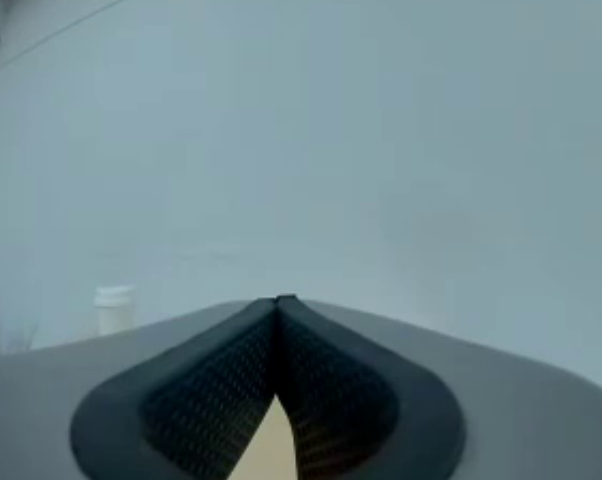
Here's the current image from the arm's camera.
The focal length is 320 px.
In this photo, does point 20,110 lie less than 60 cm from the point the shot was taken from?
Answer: Nope.
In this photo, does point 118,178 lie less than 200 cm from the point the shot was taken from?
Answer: Yep.
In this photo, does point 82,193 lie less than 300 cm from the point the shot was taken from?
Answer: Yep.
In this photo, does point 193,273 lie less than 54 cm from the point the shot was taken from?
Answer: Nope.
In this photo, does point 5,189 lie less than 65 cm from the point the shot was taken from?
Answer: Nope.
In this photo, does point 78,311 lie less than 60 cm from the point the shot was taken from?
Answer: Nope.
